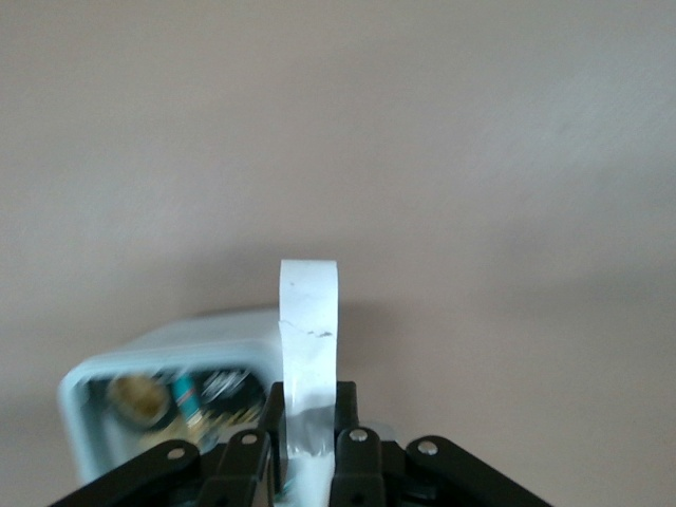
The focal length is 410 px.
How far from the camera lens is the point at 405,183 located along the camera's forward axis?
1.061ft

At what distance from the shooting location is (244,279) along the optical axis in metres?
0.355

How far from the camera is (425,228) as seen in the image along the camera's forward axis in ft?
1.069

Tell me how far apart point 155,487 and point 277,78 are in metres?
0.304

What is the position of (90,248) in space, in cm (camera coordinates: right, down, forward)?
(-23.1, -0.6, 37.4)

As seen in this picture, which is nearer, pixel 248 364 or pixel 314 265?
pixel 314 265

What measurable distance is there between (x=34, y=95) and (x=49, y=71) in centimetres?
2.6

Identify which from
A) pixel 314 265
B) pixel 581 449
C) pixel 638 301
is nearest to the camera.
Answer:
pixel 314 265

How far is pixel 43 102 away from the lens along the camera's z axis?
36.2cm

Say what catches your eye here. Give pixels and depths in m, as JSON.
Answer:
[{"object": "white paper strip", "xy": [307, 337], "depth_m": 0.139}, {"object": "bin", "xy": [158, 354], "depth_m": 0.242}]

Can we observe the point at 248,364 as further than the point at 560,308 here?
No

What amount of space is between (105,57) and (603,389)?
496 mm

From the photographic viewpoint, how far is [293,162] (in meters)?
0.335

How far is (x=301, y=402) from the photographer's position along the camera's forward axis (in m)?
0.140

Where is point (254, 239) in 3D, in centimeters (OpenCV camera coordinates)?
(-7.4, -1.4, 34.9)

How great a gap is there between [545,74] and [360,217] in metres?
0.172

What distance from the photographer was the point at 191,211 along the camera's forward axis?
1.162ft

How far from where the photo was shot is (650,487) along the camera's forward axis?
12.84 inches
